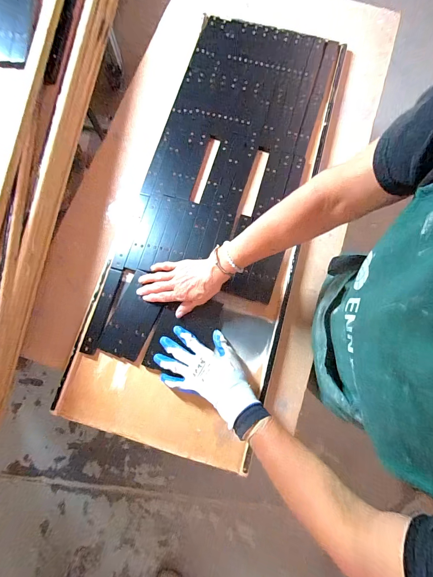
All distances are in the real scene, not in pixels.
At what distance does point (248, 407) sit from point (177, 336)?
0.195m

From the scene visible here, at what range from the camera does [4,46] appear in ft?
1.847

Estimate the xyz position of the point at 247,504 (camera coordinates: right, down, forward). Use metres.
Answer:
(0.153, 1.056, 1.295)

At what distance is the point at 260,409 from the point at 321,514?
14.8 centimetres

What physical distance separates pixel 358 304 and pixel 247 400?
26.1cm

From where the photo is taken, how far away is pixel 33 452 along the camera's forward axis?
1317 millimetres

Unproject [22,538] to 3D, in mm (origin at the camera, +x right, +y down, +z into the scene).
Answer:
(-878, 1132, 1199)

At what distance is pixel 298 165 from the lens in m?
0.640

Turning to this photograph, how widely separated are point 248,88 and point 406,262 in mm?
699

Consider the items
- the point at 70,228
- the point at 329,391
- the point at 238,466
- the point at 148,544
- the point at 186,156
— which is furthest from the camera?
the point at 148,544

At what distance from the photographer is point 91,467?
1.280 meters

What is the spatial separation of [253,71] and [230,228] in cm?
45.9

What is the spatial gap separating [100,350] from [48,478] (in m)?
1.191

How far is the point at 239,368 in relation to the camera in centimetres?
48.8

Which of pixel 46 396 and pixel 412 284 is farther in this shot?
pixel 46 396

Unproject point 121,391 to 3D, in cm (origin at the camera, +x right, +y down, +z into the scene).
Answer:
(-19.6, 21.3, 54.6)

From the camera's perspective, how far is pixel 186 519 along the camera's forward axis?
49.61 inches

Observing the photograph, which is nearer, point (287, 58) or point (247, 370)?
point (247, 370)

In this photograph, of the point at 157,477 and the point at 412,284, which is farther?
the point at 157,477

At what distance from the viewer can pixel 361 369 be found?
274 millimetres

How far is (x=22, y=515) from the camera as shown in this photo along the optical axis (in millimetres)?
1210

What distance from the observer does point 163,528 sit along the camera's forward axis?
1.238 meters

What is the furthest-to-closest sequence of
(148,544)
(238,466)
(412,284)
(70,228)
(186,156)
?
(148,544) → (70,228) → (186,156) → (238,466) → (412,284)
